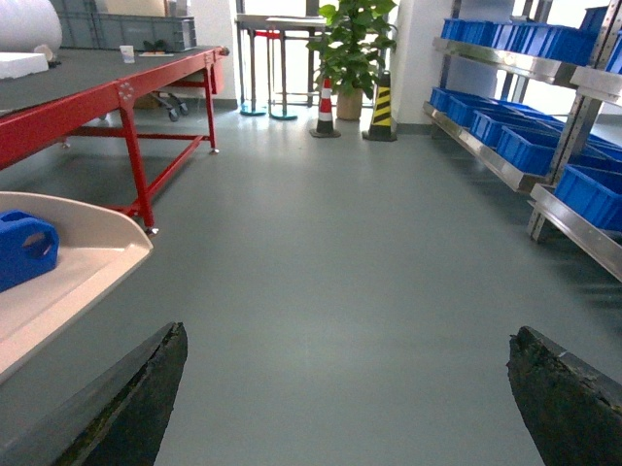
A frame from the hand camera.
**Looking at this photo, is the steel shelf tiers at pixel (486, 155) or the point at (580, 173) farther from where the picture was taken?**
The steel shelf tiers at pixel (486, 155).

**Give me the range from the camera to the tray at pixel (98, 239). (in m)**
0.33 m.

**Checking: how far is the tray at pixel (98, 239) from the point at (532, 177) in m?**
2.28 m.

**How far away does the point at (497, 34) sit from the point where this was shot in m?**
2.51 m.

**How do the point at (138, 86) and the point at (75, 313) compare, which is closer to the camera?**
The point at (75, 313).

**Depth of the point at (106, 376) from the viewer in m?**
0.08 m.

